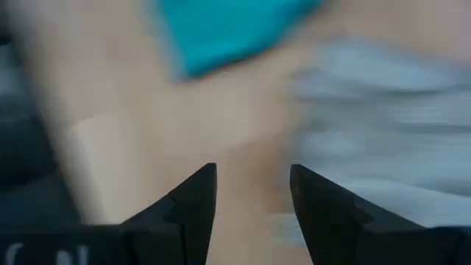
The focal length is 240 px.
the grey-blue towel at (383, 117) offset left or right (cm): right: 12.5
